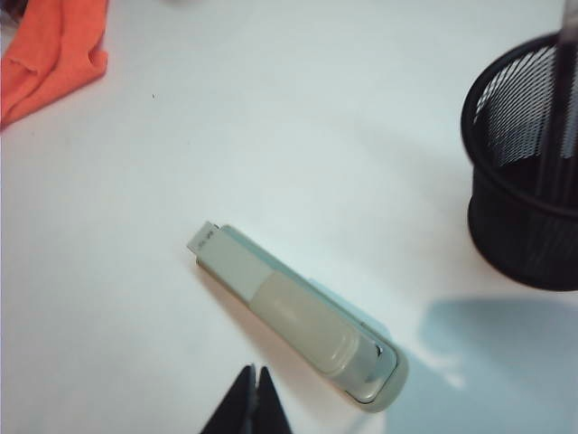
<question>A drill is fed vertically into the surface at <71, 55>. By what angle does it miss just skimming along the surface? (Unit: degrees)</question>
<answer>86°.</answer>
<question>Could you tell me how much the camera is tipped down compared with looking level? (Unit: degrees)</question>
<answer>55°.</answer>
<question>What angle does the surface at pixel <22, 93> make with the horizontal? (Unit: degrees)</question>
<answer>25°.</answer>
